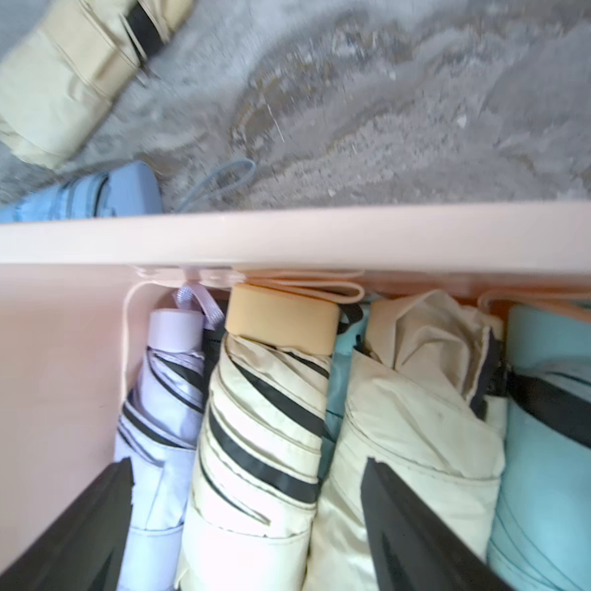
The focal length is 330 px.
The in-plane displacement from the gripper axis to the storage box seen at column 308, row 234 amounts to 12 millimetres to the right and 66 millimetres up.
